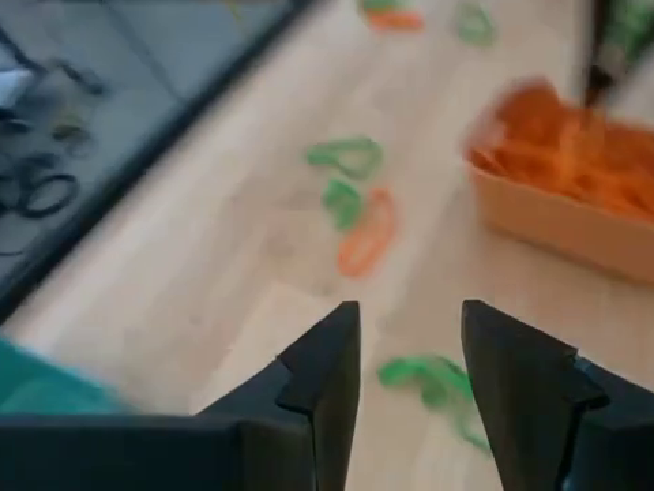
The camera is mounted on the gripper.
Pushing the orange basket at (x=604, y=220) leftward: does that bring it nearer the image centre? Answer: yes
If the camera pans steadily, which direction, left or right, keeps the orange basket at (x=604, y=220) in view the longest? Answer: right
